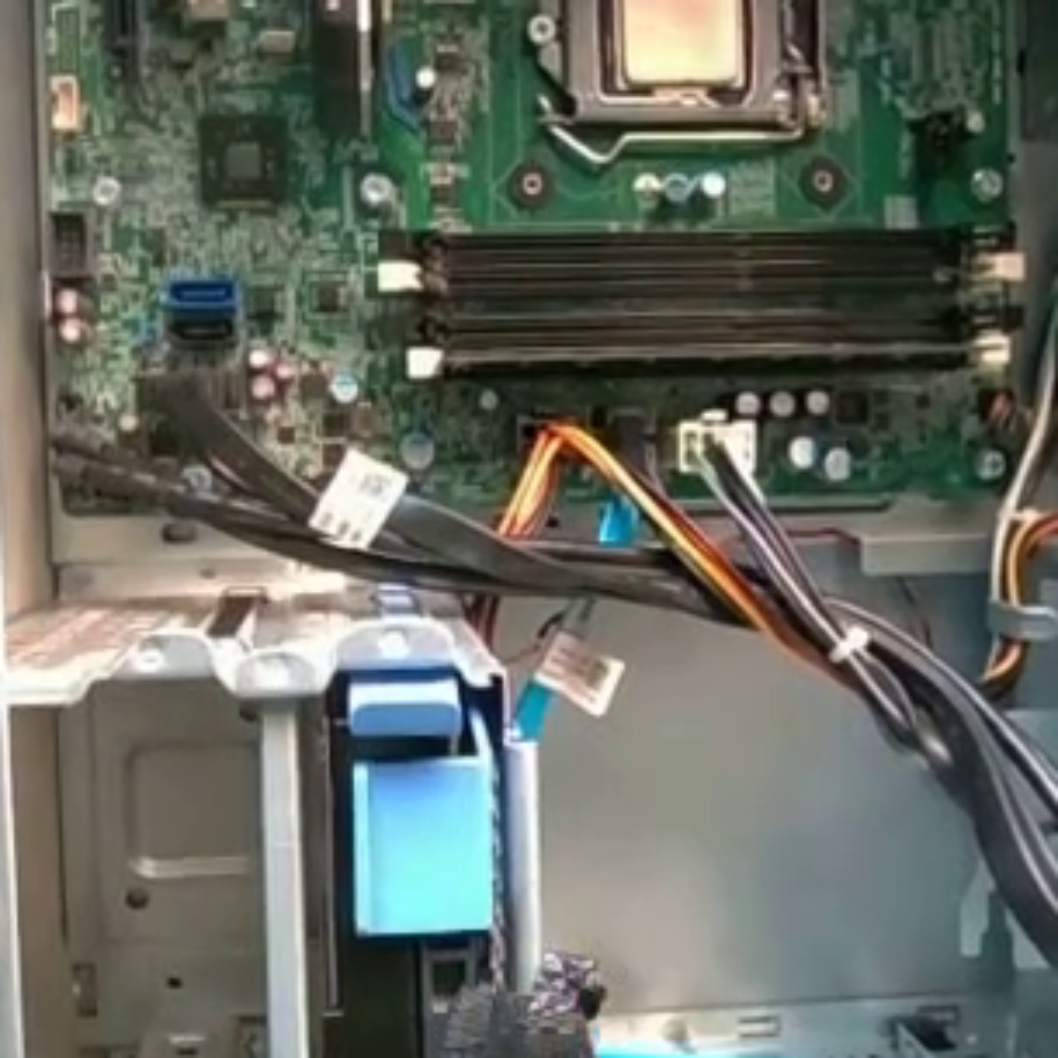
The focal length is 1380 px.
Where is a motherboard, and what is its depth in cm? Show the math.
Location: (522, 39)
Edge pixels: (50, 83), (1004, 83)
Span in the image = 1004 - 50 = 954 px
True span: about 24.2 cm
Distance from the camera = focal length * true span / span in the image = 1380 * 24.2 / 954 = 35.0 cm
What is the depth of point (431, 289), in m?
0.33
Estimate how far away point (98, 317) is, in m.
0.34
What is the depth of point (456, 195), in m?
0.34
